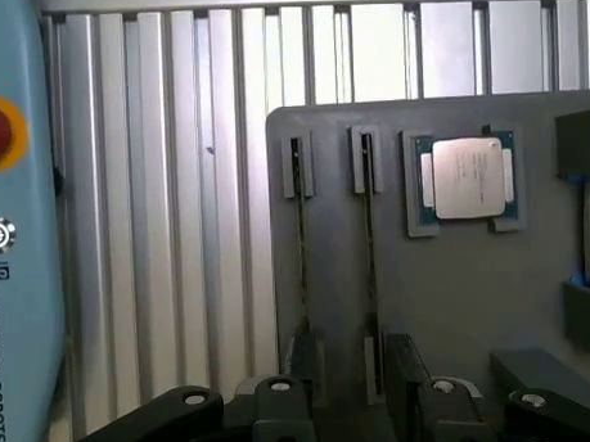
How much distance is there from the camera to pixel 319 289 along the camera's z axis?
0.28 meters

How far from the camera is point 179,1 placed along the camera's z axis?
0.929 feet

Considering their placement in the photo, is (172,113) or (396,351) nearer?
(396,351)

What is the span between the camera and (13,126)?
0.25 meters

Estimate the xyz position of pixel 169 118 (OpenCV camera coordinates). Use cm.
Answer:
(-7.2, -5.9, 29.0)

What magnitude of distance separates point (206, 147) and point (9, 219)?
106 millimetres

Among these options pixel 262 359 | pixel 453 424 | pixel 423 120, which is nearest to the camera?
pixel 453 424

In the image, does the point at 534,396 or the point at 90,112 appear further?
the point at 90,112

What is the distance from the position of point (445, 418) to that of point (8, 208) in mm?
233

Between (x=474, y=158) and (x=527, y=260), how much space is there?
0.07 meters

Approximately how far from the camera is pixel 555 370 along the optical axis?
0.25m

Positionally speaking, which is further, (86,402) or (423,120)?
(86,402)

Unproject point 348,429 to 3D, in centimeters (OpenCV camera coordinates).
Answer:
(3.0, 11.6, 28.5)

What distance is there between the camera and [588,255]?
27.0cm

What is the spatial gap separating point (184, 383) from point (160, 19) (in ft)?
0.69

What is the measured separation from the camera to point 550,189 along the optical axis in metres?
0.28

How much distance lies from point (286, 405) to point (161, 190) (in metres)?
0.21

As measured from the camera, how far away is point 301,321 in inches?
11.20

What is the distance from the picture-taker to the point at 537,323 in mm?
283

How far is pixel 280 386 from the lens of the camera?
0.366ft

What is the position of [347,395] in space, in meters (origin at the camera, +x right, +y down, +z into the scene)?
(0.029, 0.096, 0.285)

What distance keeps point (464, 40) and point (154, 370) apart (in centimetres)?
26.0

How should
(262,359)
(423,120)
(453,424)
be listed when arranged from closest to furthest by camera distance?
(453,424) < (423,120) < (262,359)
